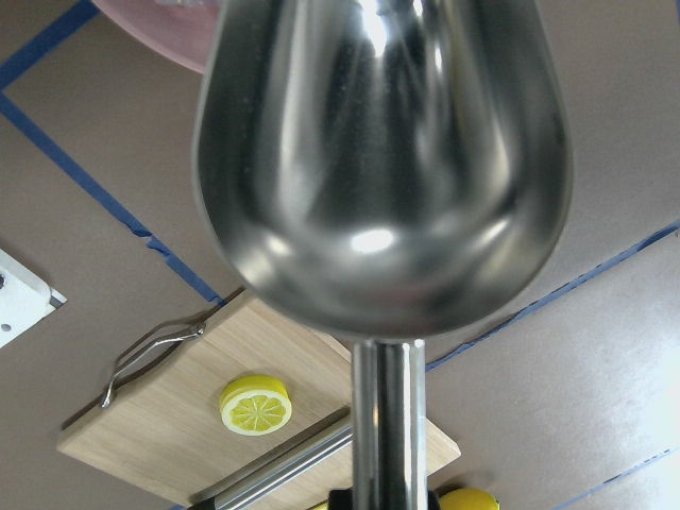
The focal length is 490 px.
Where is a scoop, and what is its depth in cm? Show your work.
Position in the image: (384, 180)
Endpoints: (224, 254), (548, 254)
Apparent span = 548 − 224 = 324 px
Physical span ≈ 8.9 cm
Depth = focal length × physical span / apparent span = 490 × 8.9 / 324 = 13.5 cm
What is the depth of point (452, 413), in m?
0.528
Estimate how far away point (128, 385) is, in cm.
41.1
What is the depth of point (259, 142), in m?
0.132
